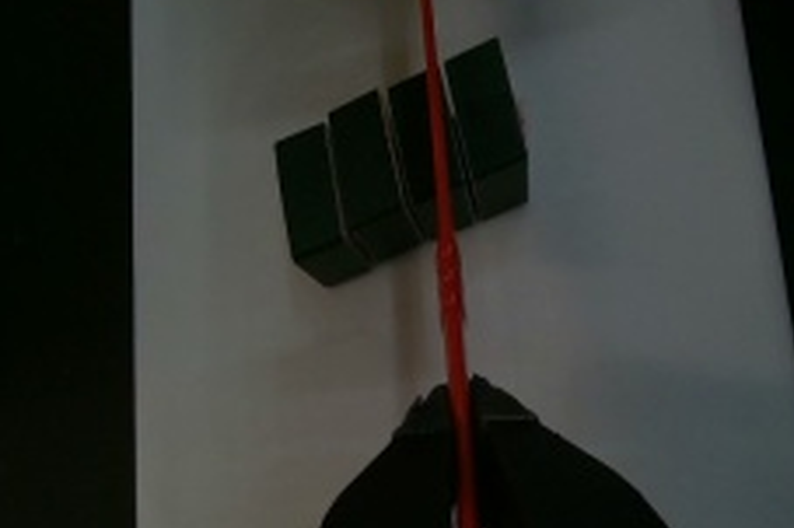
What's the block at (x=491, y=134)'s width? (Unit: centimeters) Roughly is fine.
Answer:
2 centimeters
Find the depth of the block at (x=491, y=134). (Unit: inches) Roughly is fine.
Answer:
7 inches
